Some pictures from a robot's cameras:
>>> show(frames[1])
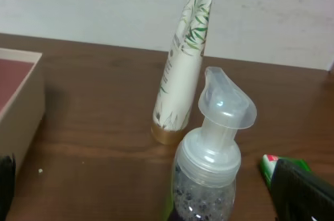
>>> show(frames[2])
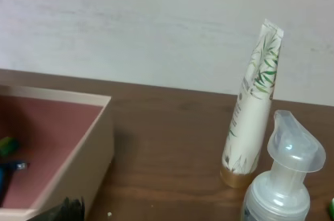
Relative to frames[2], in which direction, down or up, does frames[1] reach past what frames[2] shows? Down
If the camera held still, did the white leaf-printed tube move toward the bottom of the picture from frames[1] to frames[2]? Yes
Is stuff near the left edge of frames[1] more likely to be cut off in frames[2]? No
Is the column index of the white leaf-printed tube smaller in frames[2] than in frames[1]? No
